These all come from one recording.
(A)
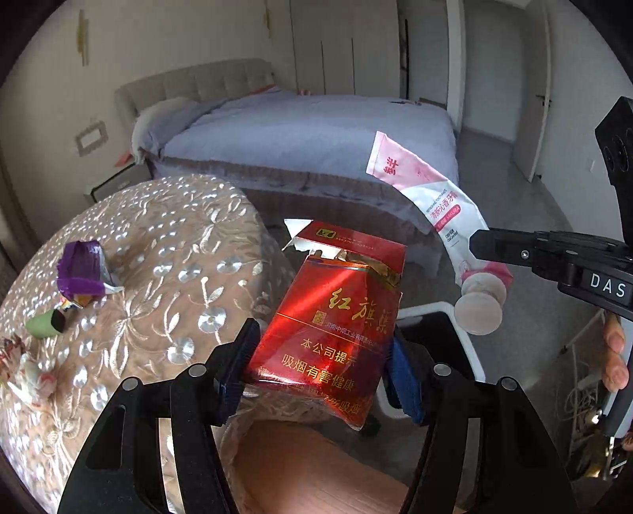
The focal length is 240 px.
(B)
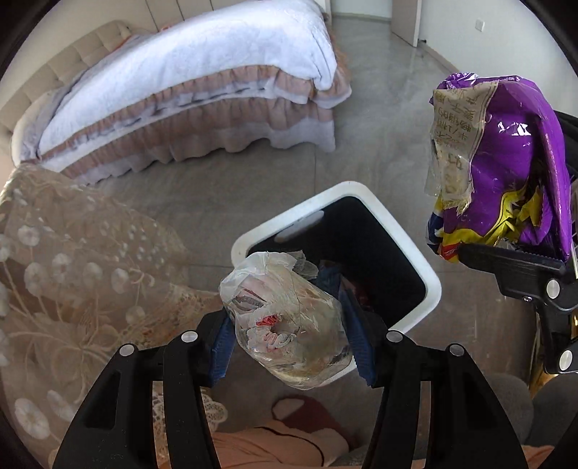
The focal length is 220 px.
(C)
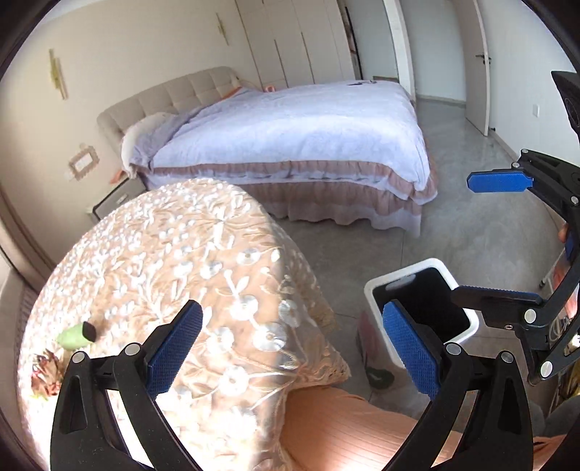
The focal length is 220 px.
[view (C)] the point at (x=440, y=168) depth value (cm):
118.7
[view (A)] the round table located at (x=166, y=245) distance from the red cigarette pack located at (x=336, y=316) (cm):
25.1
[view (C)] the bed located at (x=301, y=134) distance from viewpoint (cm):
75.4
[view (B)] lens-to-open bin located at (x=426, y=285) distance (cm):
22.7
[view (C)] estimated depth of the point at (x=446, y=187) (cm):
103.4
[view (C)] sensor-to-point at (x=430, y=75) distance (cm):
238.4
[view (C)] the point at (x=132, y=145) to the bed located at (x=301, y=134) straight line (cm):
130.4
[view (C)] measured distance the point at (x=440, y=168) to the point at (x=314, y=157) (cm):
101.6
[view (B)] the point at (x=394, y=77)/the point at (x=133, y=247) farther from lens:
point at (x=394, y=77)
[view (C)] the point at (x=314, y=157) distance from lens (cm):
77.7
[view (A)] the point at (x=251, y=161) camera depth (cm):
91.7
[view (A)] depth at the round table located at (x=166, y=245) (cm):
25.1
